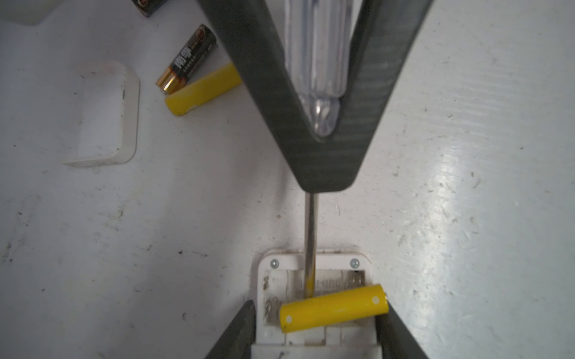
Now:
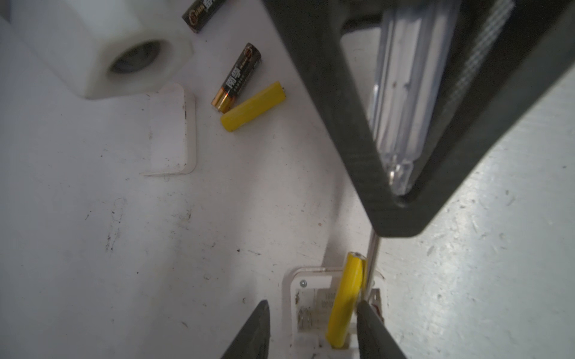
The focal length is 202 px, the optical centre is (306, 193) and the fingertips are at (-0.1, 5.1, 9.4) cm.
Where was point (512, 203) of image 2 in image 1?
[478, 185]
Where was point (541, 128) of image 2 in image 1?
[496, 112]
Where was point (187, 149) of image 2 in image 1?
[122, 132]
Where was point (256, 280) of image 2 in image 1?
[200, 288]
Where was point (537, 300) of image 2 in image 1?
[516, 288]
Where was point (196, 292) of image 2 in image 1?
[122, 311]
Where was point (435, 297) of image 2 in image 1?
[410, 293]
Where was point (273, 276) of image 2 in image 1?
[222, 282]
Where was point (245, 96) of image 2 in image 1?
[196, 78]
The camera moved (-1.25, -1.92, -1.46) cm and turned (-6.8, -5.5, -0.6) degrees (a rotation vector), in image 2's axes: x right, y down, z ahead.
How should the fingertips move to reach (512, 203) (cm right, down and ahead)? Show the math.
Same point in image 1: (478, 185)
Lens distortion: small
Without the rotation = (478, 185) rotated by (6.8, 5.5, 0.6) degrees = (517, 161)
Disparity in y = 161 - 203 = -42 px
Pixels from centre = 161 - 193 = -32 px
Depth = (focal length * move down - pixels from centre * move ahead) / disparity = (202 * (-1.92) - (-32) * (-1.46)) / (-42) = (-387.84 - 46.72) / (-42) = -434.56 / (-42) = 10.3 cm
Right of the camera = (x - centre x) * depth / focal length = (512 - 306) * 10.3 / 202 = 10.5 cm
Down from the camera = (y - centre y) * depth / focal length = (203 - 193) * 10.3 / 202 = 0.5 cm
From the fingertips = (right, down, depth) - fingertips = (10.5, 0.5, 10.3) - (-0.1, 5.1, 9.4) = (10.6, -4.6, 0.9) cm
Between the fingers? no
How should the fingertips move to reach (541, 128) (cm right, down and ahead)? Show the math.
Same point in image 1: (496, 112)
Lens distortion: small
Without the rotation = (496, 112) rotated by (6.8, 5.5, 0.6) degrees = (551, 74)
Disparity in y = 74 - 128 = -54 px
Pixels from centre = 74 - 193 = -119 px
Depth = (focal length * move down - pixels from centre * move ahead) / disparity = (202 * (-1.92) - (-119) * (-1.46)) / (-54) = (-387.84 - 173.74) / (-54) = -561.58 / (-54) = 10.4 cm
Right of the camera = (x - centre x) * depth / focal length = (541 - 306) * 10.4 / 202 = 12.1 cm
Down from the camera = (y - centre y) * depth / focal length = (128 - 193) * 10.4 / 202 = -3.3 cm
From the fingertips = (right, down, depth) - fingertips = (12.1, -3.3, 10.4) - (-0.1, 5.1, 9.4) = (12.2, -8.4, 1.0) cm
Between the fingers? no
